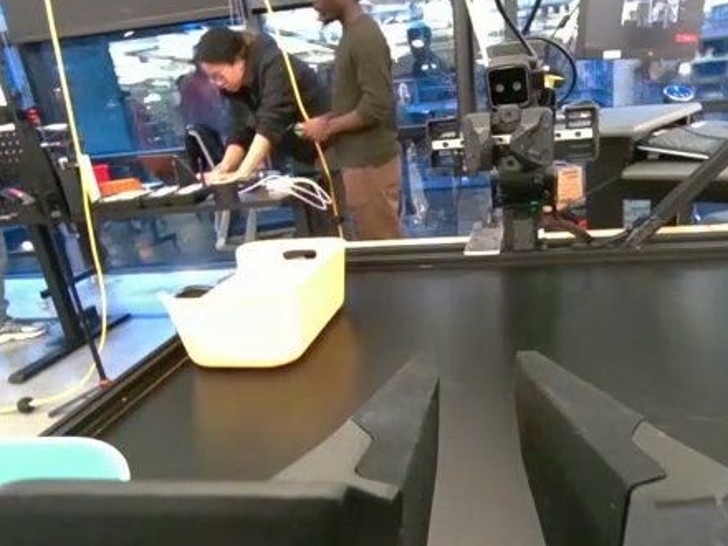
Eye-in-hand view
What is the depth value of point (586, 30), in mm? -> Its depth is about 919 mm.
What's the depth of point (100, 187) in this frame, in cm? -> Close to 240.9 cm.
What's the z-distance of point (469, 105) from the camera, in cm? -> That's 121.9 cm.
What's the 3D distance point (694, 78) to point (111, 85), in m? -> Around 3.684 m, point to point.
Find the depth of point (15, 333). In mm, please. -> It's 3167 mm away.
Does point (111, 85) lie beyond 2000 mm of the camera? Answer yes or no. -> yes
